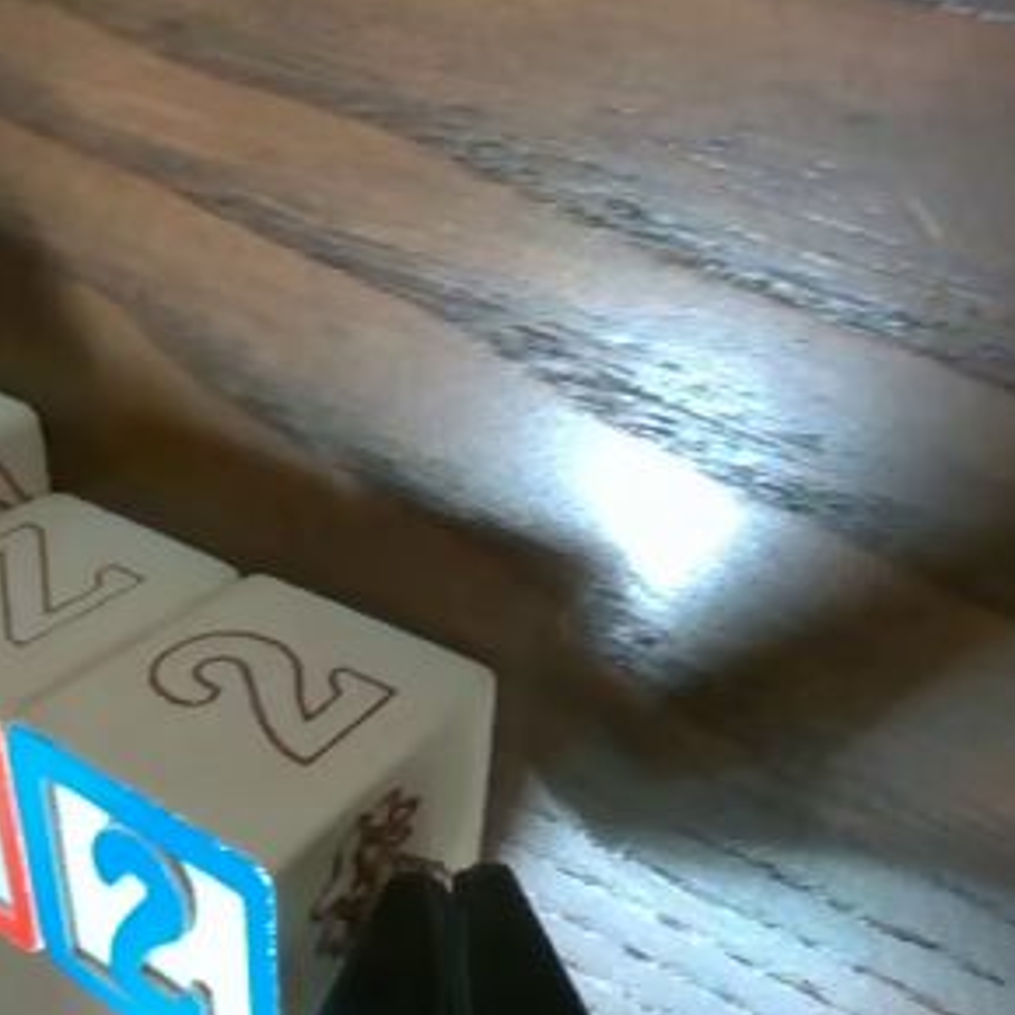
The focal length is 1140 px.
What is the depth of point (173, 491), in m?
0.110
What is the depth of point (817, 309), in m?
0.068
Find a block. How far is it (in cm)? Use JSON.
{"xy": [253, 764], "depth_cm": 8.7}
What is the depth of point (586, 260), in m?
0.076
